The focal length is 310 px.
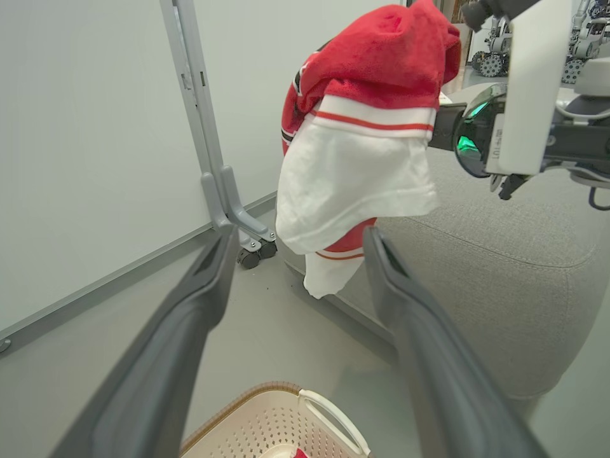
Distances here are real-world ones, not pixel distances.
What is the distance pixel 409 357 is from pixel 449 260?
404 millimetres

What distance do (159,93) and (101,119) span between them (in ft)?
0.48

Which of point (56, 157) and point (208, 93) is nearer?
point (56, 157)

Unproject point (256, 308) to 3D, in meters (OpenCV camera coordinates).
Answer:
(-0.118, 0.195, 0.765)

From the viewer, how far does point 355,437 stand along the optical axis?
39.3cm

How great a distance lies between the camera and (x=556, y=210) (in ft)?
1.42

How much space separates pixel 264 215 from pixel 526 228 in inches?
31.52

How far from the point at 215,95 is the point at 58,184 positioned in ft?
1.42

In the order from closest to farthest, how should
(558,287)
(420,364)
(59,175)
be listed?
(420,364), (558,287), (59,175)

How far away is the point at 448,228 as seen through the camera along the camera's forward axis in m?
0.45

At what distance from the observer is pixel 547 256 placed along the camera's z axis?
0.39 metres

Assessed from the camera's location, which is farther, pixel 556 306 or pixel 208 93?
pixel 208 93

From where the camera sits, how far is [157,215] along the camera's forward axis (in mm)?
812

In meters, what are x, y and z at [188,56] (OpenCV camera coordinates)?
(-0.282, -0.420, 0.725)

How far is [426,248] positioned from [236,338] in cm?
46.1

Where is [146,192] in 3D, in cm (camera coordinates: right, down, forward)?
(-40.1, -9.3, 76.8)

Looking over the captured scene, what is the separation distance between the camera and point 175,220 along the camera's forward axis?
85.7cm

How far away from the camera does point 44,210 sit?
0.61 meters

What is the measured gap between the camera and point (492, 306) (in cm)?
41.6

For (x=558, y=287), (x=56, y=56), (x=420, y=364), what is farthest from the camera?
(x=56, y=56)

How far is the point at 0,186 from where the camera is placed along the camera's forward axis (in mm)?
545

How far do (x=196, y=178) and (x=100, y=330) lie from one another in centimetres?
44.9

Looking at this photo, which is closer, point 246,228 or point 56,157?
point 56,157
